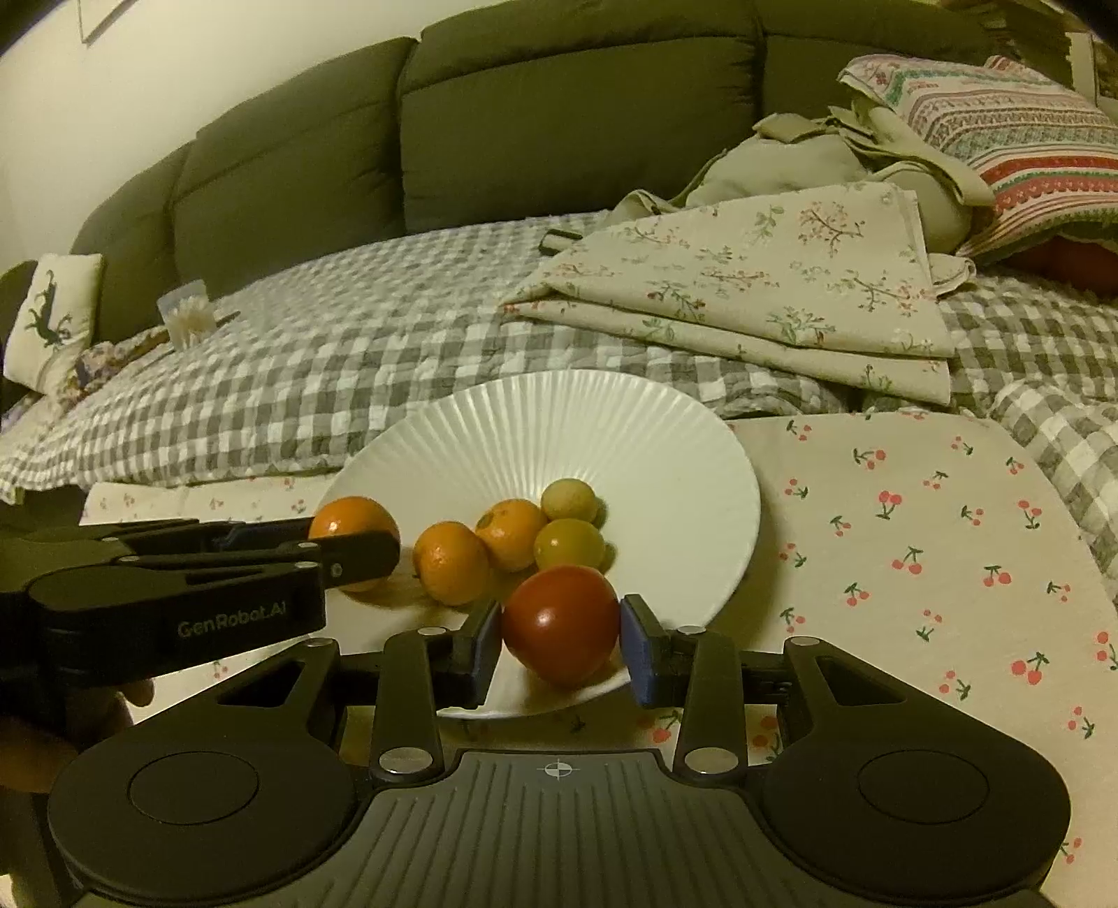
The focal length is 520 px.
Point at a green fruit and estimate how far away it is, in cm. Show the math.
Position in the image: (572, 499)
Edges: (541, 497), (596, 501)
Span in pixels = sqrt((596 - 541)**2 + (501 - 497)**2) = 55 px
Physical span ~ 2.6 cm
Distance = focal length * physical span / span in pixels = 520 * 2.6 / 55 = 24.6 cm
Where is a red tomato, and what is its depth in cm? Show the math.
Position in the image: (560, 622)
Edges: (523, 663), (606, 580)
Span in pixels = sqrt((606 - 523)**2 + (663 - 580)**2) = 117 px
Physical span ~ 3.2 cm
Distance = focal length * physical span / span in pixels = 520 * 3.2 / 117 = 14.2 cm
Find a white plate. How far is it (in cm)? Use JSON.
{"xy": [673, 477], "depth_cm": 24.2}
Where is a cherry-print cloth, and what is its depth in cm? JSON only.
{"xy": [917, 543], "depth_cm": 19.5}
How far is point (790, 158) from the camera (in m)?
0.422
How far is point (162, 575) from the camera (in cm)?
10.2
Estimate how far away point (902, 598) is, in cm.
18.1
